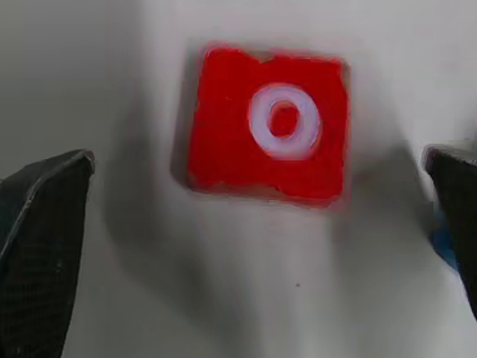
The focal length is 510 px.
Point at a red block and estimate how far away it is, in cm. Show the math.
Location: (271, 117)
Opposite edges: (193, 115), (346, 134)
Apparent size = sqrt((346 - 193)^2 + (134 - 115)^2) = 154 px
Real size: about 3.3 cm
Distance = focal length * real size / apparent size = 510 * 3.3 / 154 = 10.9 cm
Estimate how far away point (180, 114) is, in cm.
11.6
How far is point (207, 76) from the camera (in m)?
0.11
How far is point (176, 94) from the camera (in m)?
0.12
